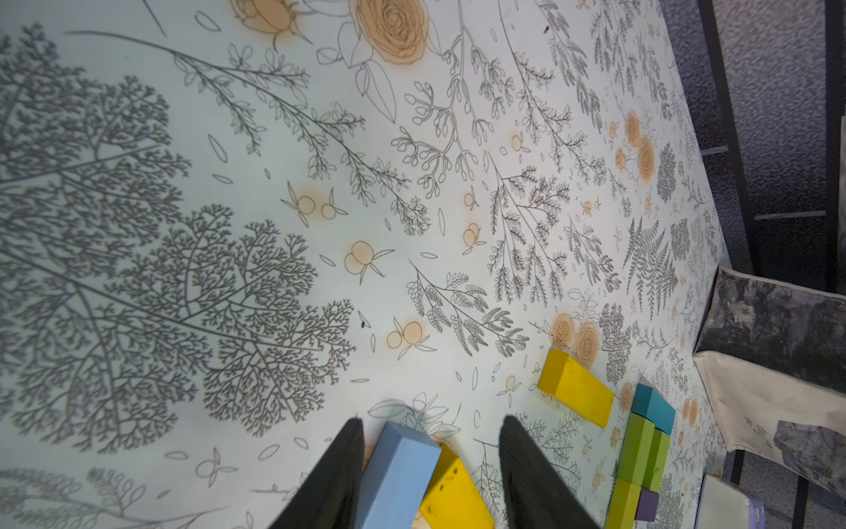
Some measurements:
Input: the move, not forward, that aims the claw at the light blue block at column 397, row 477 (centimetres)?
Output: left 1.4 centimetres and down 5.7 centimetres
Input: left shift needed to align gripper with the purple block at column 646, row 503? (yes/no)
Output: no
Input: distance from camera to the light blue block at column 397, row 477 (centimetres)?
Output: around 13.7 centimetres
Input: How far is the purple block at column 646, row 503 in front of your fingers, counting only the direction they point (centimetres)?
Output: around 11.1 centimetres
